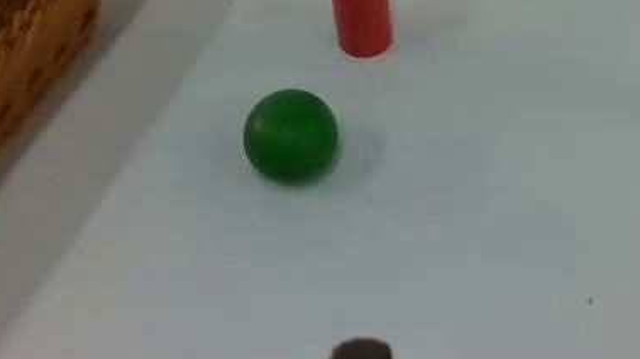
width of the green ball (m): 0.043
